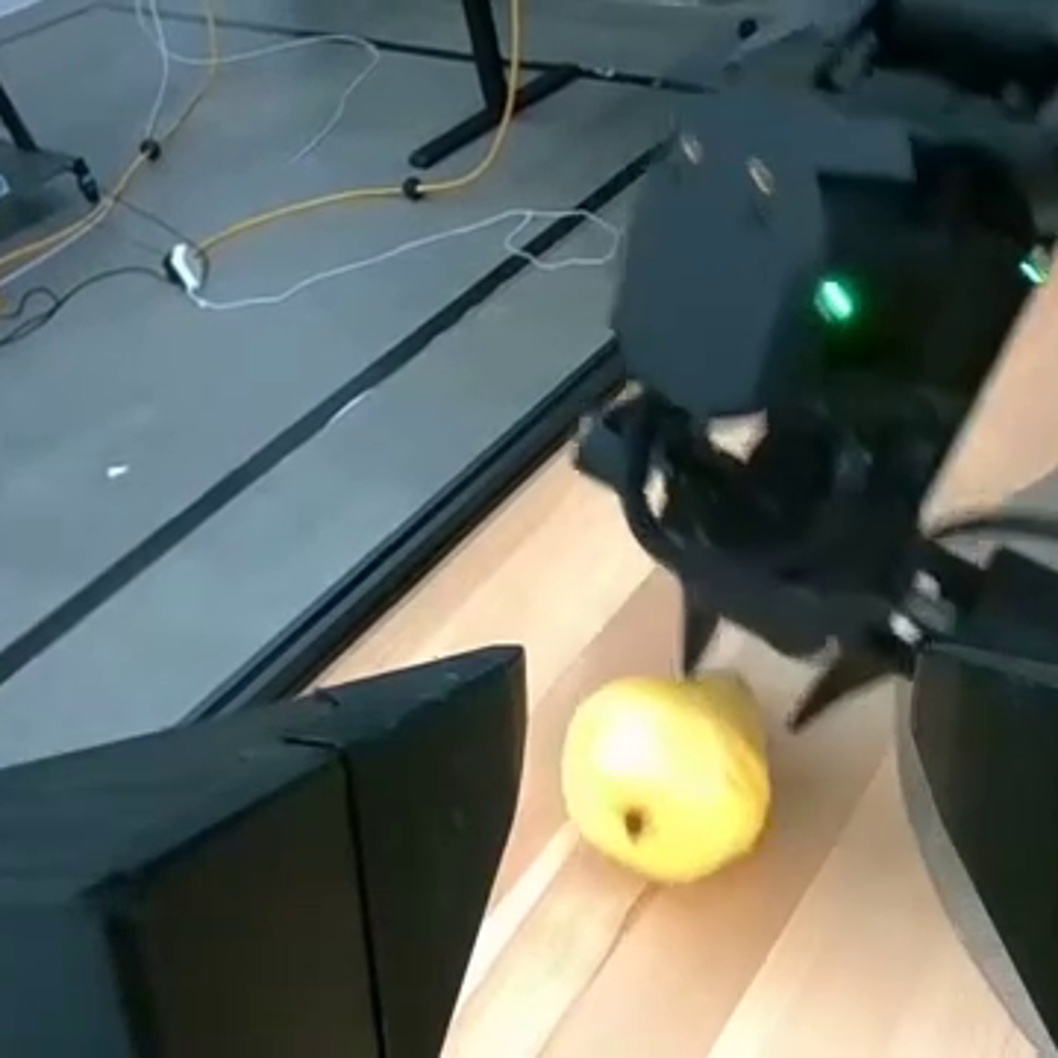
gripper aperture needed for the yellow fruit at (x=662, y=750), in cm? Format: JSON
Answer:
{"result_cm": 8.1}
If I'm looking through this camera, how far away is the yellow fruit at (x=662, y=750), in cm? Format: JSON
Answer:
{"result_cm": 35.8}
